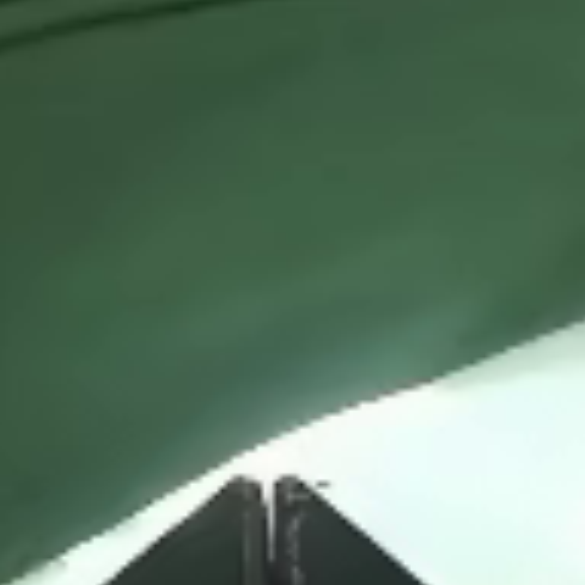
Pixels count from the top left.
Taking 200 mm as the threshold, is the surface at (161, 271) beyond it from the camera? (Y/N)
Y
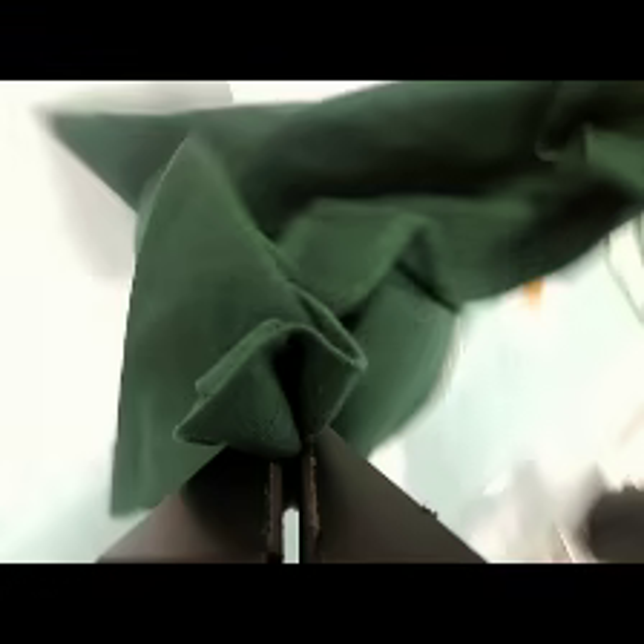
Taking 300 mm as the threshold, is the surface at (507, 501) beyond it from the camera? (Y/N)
Y
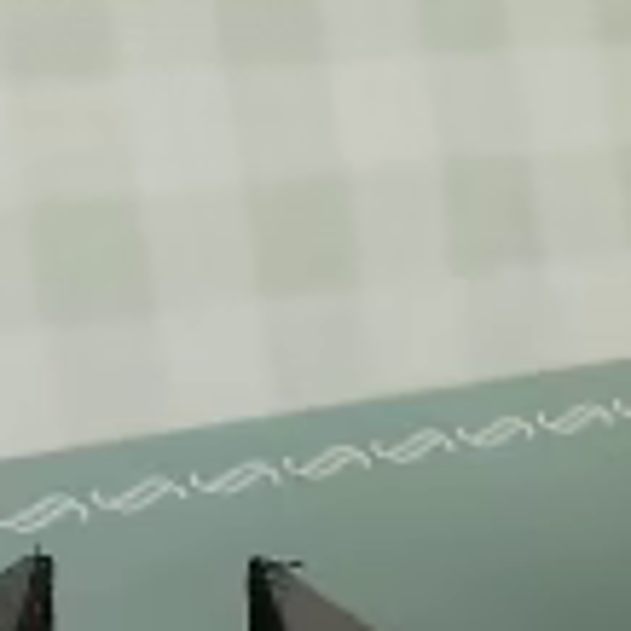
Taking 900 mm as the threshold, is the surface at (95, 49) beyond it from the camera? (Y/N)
N
